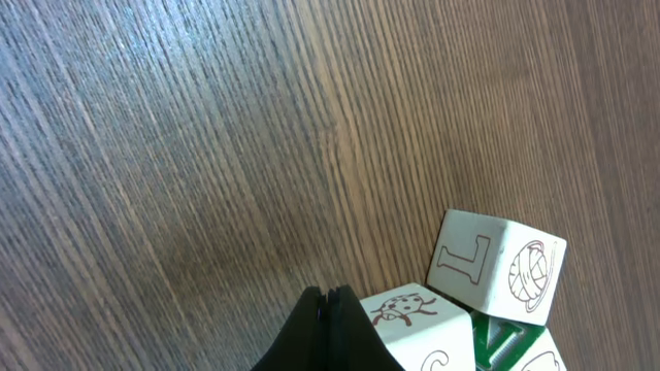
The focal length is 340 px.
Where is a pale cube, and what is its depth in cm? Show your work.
Position in the image: (498, 258)
Endpoints: (483, 312), (508, 220)
Size in pixels = √((508 - 483)² + (312 - 220)²) = 95 px
Physical size ≈ 2.9 cm
Distance from the camera = focal length · physical size / size in pixels = 340 · 2.9 / 95 = 10.4 cm
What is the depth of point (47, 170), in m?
0.083
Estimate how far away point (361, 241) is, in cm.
11.6
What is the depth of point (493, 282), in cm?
10.2
